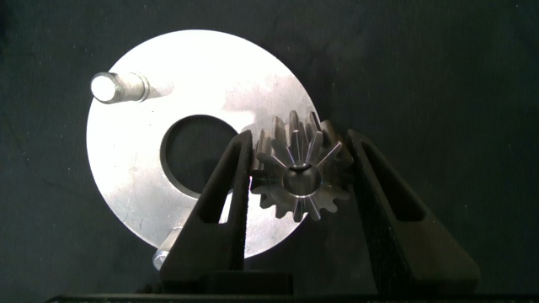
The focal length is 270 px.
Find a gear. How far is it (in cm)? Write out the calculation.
Pixel: (304, 156)
Opposite edges: (296, 221), (307, 117)
Size in the image = √((307 − 296)² + (221 − 117)²) = 105 px
Actual size ≈ 4.3 cm
Depth = focal length × actual size ÷ size in the image = 270 × 4.3 ÷ 105 = 11.1 cm
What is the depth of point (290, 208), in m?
0.107
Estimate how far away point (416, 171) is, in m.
0.162
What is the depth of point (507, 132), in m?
0.155
